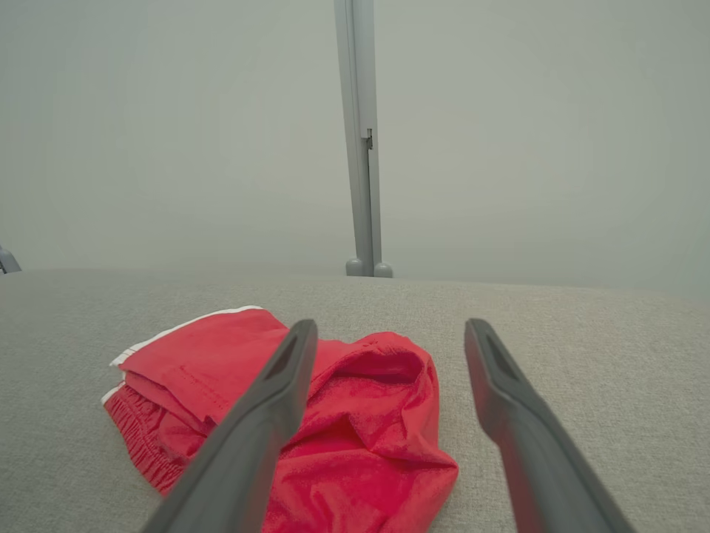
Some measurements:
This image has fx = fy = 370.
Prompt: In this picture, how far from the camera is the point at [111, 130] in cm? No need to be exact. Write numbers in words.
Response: Eighty-one centimetres

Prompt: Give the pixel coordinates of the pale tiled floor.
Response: Not visible

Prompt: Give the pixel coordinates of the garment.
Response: [370, 414]

